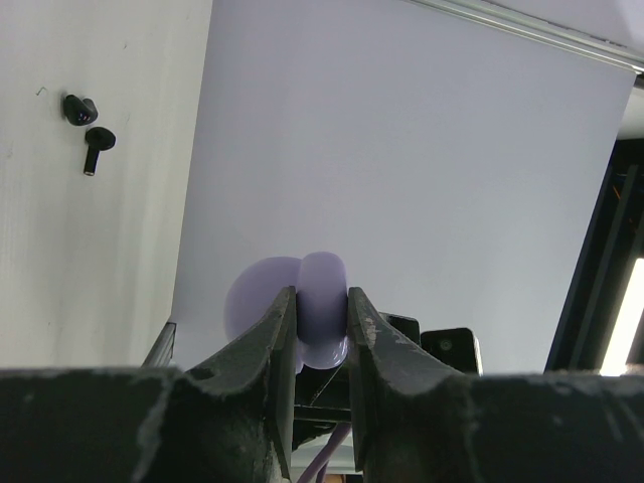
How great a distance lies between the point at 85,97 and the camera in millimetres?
239

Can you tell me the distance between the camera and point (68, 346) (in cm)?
27.6

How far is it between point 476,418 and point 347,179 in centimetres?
78.7

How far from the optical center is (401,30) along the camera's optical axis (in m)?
0.760

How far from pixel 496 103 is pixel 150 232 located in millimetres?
731

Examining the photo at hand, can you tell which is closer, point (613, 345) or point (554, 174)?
point (554, 174)

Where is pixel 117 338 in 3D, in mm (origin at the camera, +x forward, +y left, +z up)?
(400, 217, -101)

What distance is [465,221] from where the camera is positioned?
0.879 m

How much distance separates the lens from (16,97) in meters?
0.173

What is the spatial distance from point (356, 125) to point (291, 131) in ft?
0.432

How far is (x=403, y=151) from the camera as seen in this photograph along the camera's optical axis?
815 mm

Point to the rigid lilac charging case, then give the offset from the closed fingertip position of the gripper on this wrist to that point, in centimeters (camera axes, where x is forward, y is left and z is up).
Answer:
(324,293), offset (-0.8, -0.1, 0.0)

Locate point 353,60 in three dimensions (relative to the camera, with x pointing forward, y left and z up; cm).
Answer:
(75.7, -4.9, 34.8)

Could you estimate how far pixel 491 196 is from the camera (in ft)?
2.876

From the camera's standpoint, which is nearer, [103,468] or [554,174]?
[103,468]

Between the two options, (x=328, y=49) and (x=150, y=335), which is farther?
(x=328, y=49)

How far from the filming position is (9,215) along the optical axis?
18.1 cm

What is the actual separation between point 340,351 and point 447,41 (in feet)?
2.647
